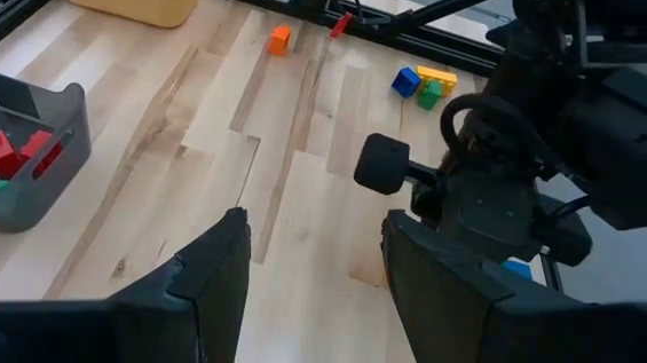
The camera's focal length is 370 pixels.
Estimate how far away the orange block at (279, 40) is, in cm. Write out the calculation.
Real size ~ 4.6 cm
Opposite edges: (276, 54), (283, 25)
Size in the image = sqrt((283 - 276)**2 + (54 - 25)**2) = 30 px
Depth = focal length * real size / size in the image = 370 * 4.6 / 30 = 56.7 cm
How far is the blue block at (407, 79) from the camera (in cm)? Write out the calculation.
Real size ~ 3.9 cm
Opposite edges: (399, 94), (413, 71)
Size in the image = sqrt((413 - 399)**2 + (94 - 71)**2) = 27 px
Depth = focal length * real size / size in the image = 370 * 3.9 / 27 = 53.4 cm
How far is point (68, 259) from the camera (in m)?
0.337
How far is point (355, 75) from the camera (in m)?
0.576
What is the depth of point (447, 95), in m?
0.588
